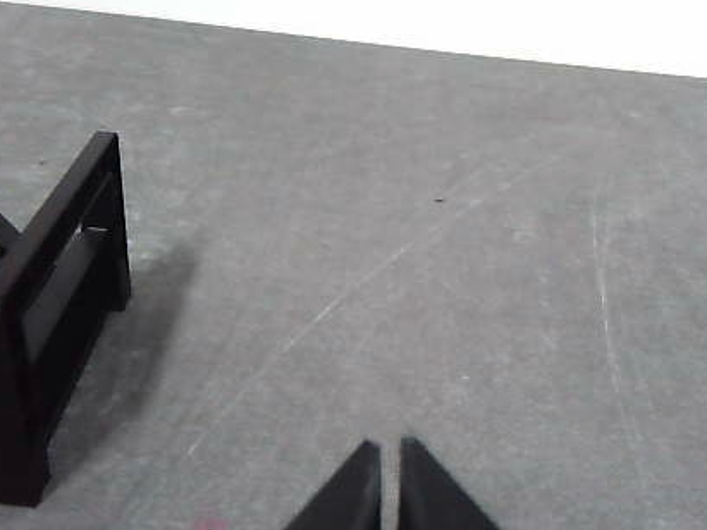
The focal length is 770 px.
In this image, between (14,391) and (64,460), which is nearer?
(14,391)

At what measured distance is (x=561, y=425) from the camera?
0.30 meters

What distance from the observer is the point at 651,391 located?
1.068 ft

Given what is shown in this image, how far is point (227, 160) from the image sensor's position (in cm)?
47.2

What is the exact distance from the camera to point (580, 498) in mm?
272

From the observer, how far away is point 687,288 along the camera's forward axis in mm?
398

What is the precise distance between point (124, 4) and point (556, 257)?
1.528ft

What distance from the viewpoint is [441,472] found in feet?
0.35

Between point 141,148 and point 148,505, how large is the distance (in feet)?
0.89

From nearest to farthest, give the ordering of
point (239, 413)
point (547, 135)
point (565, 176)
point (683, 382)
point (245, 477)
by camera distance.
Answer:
point (245, 477), point (239, 413), point (683, 382), point (565, 176), point (547, 135)

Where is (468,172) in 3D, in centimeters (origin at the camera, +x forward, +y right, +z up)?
(49.2, 7.3, 5.9)

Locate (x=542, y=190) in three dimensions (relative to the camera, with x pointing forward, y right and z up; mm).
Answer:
(481, 118, 47)

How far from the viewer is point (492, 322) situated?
35.7 cm

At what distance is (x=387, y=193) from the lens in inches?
18.02

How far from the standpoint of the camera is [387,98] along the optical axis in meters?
0.59

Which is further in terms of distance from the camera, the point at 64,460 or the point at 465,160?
the point at 465,160

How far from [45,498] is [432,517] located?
200 millimetres

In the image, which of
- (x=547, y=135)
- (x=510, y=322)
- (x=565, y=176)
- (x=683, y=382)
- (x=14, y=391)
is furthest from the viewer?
(x=547, y=135)

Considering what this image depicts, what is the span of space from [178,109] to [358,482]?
46.1cm

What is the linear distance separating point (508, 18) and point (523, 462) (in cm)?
49.3

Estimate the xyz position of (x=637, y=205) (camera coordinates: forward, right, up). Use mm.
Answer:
(475, 176, 37)

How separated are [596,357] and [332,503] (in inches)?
10.60

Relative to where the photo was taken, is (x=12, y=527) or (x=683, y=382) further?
(x=683, y=382)
